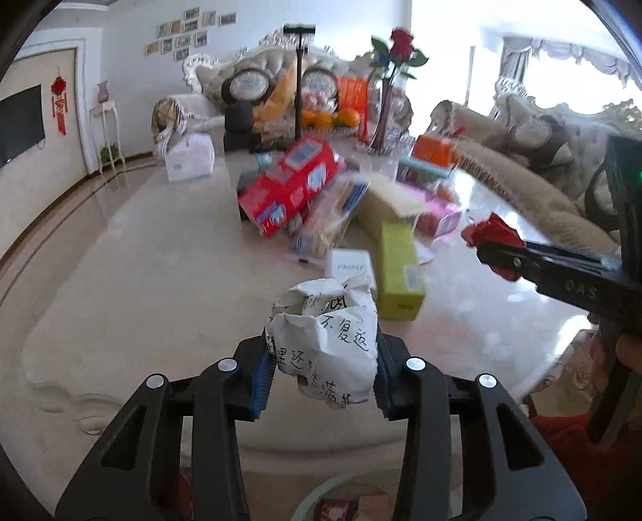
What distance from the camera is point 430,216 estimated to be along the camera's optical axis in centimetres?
26.7

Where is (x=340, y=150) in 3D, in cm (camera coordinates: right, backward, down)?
(5.1, -57.4, -27.3)

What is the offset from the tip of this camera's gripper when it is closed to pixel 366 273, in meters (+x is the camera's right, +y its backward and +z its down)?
(0.033, -0.047, -0.025)

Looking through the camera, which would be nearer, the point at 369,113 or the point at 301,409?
the point at 301,409

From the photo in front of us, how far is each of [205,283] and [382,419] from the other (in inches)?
6.92

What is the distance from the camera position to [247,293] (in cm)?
19.4

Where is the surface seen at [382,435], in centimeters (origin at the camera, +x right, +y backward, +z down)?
(3.5, -11.3, 10.1)

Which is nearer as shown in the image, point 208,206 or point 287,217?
point 287,217

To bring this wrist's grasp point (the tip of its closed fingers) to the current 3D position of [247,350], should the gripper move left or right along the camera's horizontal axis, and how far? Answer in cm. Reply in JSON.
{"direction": "left", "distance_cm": 2.7}

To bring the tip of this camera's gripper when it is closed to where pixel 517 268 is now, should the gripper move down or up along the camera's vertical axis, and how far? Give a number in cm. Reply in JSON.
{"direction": "up", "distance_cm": 2.9}

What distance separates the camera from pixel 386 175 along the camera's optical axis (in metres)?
0.449

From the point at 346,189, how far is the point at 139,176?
2888 millimetres

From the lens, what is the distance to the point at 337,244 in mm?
237

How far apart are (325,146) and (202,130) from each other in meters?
1.440

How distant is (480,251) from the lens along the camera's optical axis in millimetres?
153

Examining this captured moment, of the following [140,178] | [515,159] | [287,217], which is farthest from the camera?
[140,178]

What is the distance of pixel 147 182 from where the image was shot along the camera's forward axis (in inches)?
15.95

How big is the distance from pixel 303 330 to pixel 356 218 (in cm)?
21.9

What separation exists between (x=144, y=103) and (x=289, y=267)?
342.5 cm

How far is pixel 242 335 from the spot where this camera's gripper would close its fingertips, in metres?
0.066

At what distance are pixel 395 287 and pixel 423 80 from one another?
10.415 feet

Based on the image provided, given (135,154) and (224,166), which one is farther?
(135,154)

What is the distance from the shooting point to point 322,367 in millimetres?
77

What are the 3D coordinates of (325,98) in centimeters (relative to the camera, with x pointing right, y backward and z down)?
(2.0, -83.3, -64.4)

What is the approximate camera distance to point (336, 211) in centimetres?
23.9

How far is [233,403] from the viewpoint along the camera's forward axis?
6.1 centimetres

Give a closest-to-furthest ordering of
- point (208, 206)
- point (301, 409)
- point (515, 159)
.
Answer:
point (301, 409) < point (208, 206) < point (515, 159)
